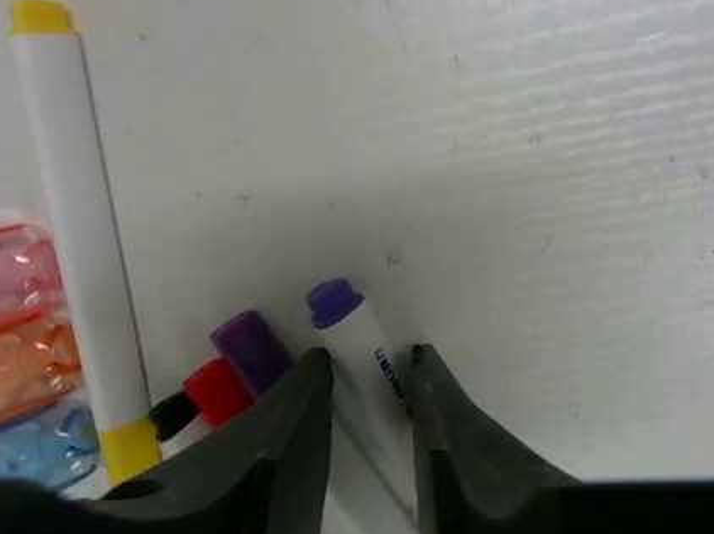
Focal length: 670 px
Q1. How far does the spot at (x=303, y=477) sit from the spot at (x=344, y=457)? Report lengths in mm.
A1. 48mm

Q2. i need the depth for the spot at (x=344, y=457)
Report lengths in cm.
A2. 15.6cm

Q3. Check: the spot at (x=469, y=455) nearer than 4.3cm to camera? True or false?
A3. False

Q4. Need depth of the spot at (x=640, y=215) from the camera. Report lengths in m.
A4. 0.129m

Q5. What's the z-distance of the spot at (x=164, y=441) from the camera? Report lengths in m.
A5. 0.161m

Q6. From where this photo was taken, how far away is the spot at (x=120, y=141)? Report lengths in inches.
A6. 5.6in

